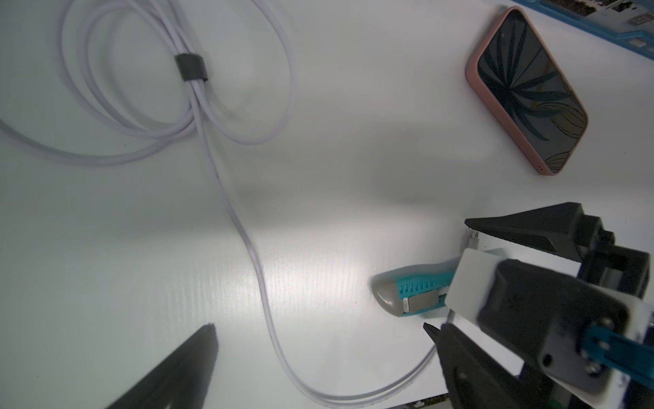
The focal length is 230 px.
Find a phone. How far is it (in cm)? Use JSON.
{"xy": [514, 75], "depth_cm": 20.8}
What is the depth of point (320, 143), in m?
0.178
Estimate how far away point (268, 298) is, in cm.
17.9
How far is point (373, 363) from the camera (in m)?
0.210
